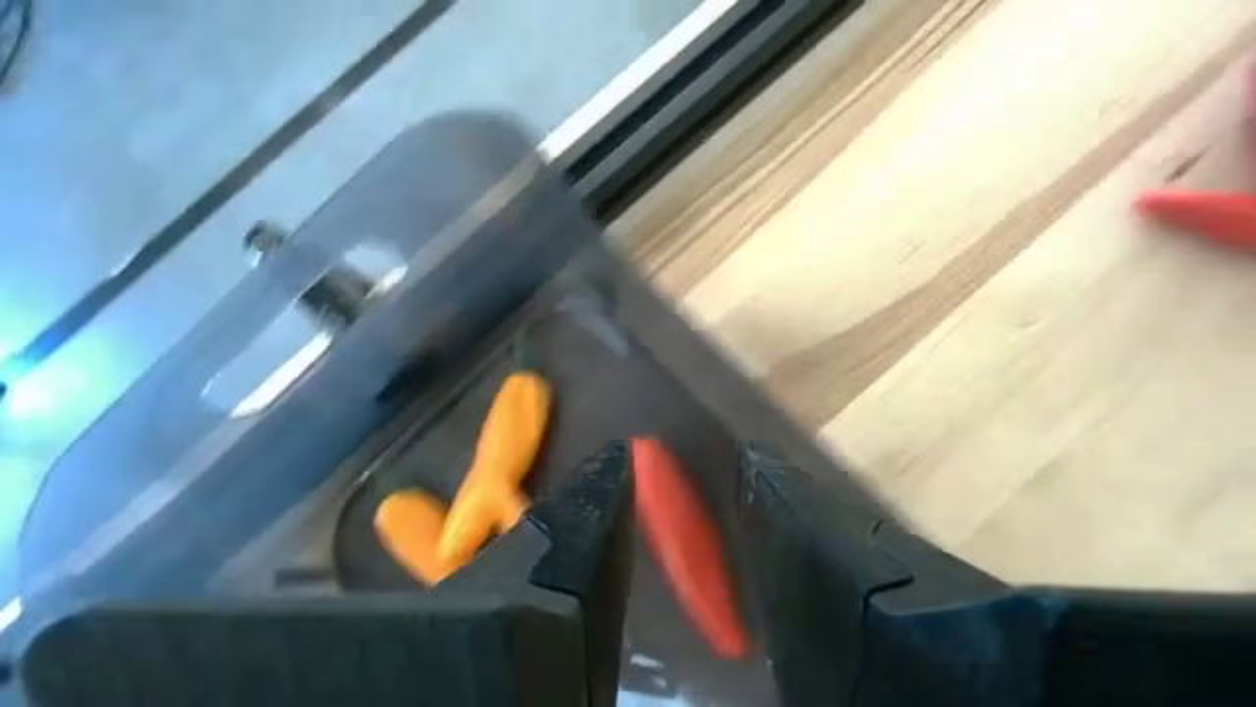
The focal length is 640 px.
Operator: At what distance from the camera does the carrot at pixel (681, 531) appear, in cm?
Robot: 16.5 cm
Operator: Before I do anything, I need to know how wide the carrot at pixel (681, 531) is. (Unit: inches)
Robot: 0.7 in
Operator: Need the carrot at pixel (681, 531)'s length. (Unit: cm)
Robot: 6.1 cm
